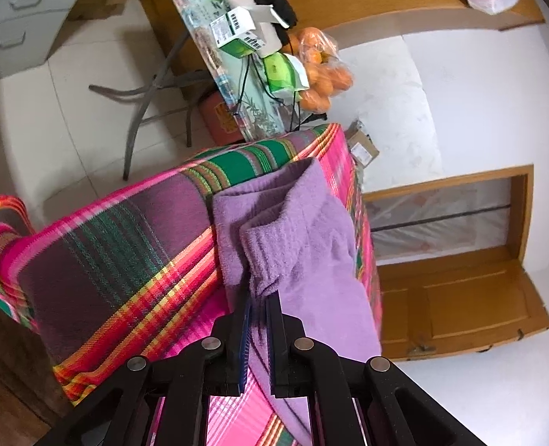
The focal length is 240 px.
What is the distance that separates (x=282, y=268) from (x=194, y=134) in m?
1.125

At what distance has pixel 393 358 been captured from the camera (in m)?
1.180

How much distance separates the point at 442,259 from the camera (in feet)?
5.903

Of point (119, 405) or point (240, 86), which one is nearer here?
point (119, 405)

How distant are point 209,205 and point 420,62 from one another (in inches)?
62.50

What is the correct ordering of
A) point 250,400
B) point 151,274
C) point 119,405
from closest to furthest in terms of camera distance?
point 119,405
point 151,274
point 250,400

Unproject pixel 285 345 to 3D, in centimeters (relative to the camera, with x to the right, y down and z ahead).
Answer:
(0.4, 4.4, 8.0)

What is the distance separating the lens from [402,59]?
1.050 m

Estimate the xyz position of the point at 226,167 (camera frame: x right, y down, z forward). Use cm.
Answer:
(-3.2, -3.7, 15.5)

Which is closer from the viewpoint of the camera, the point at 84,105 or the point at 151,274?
the point at 151,274

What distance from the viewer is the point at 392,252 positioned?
2.037 metres

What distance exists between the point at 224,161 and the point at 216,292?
86 millimetres

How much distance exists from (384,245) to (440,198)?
2.200ft

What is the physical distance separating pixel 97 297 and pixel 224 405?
9.5 centimetres

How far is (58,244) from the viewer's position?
5.9cm

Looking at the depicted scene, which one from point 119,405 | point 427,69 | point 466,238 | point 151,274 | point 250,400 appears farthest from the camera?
point 466,238

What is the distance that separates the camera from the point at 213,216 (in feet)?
0.439

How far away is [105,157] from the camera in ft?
2.204

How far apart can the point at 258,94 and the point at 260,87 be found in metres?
0.035

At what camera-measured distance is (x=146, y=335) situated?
83 mm

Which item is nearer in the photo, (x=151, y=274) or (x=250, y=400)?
(x=151, y=274)

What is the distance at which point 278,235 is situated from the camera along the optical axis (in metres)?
0.123

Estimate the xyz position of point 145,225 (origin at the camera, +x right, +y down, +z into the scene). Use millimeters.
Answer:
(-56, 1, 95)
